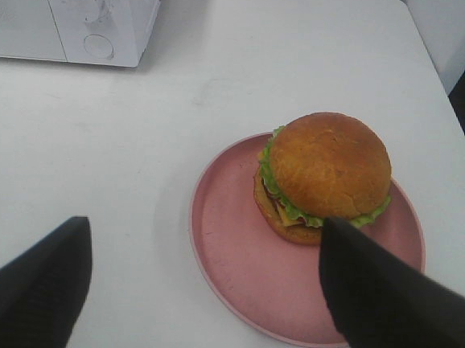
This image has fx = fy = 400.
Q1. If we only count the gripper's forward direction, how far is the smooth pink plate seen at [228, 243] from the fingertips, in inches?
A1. 8 in

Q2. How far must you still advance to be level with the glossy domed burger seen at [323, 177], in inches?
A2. 7 in

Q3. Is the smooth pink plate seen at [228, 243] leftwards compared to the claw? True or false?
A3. false

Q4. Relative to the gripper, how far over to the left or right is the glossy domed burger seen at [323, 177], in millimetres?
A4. right: 95 mm

